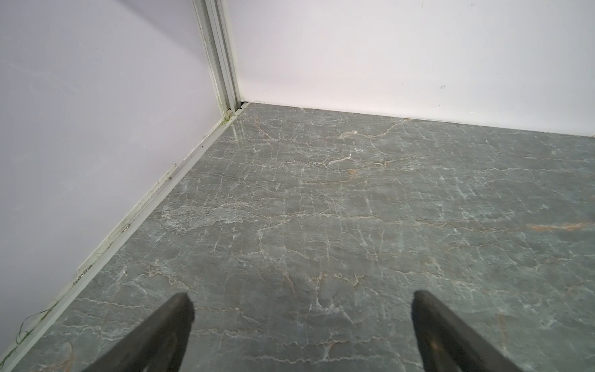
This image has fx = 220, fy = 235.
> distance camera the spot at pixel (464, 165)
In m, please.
0.30 m
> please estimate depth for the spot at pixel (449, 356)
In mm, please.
74 mm
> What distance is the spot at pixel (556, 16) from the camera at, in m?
0.29 m
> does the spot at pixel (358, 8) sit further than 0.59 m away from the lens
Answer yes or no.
No
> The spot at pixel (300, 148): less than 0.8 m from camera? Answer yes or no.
Yes
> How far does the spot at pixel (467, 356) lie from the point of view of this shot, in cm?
7 cm
